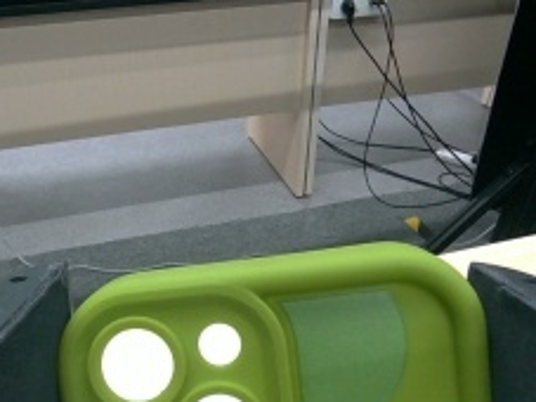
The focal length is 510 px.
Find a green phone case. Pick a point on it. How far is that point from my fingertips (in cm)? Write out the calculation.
Where the fingertips would meet: at (267, 290), depth ≈ 11.4 cm
Green phone case: at (327, 339), depth ≈ 9.0 cm
Ahead = object depth − fingertip depth = 9.0 − 11.4 = -2.4 cm
Right of the fingertips ≈ 0.9 cm
Down from the fingertips ≈ 0.7 cm
Total distance = √(ahead² + right² + down²) = √((-2.4)² + 0.9² + 0.7²) = 2.7 cm
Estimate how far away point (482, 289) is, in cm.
9.2
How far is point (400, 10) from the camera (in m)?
1.483
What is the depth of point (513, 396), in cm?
8.5
